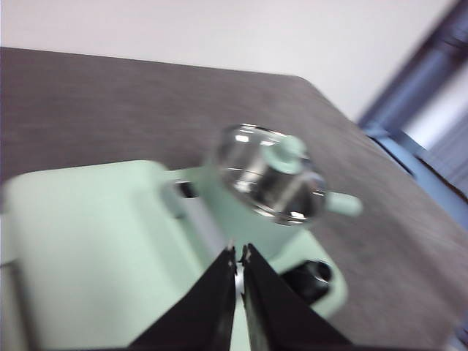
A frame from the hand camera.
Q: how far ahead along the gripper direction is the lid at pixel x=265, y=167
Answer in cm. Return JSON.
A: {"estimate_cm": 26}
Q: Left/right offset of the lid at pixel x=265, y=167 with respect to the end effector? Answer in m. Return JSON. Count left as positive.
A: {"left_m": -0.03}
